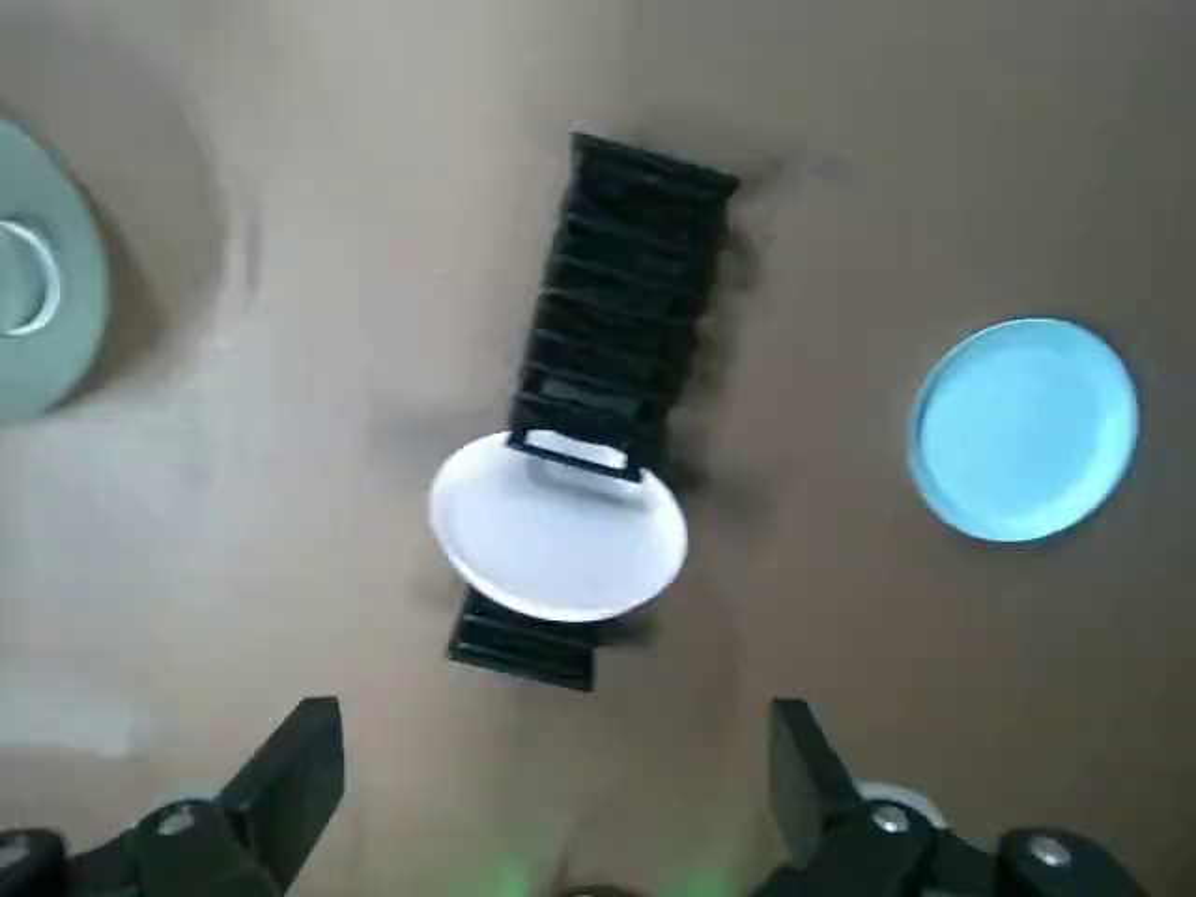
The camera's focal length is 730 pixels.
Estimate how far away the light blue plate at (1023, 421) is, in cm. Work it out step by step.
Actual span ~ 18.3 cm
Edge pixels: (911, 429), (1137, 429)
Apparent span = 1137 - 911 = 226 px
Depth = focal length * actual span / apparent span = 730 * 18.3 / 226 = 59.1 cm
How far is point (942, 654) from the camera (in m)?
0.642
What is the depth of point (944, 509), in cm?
60.4
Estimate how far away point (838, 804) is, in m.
0.105
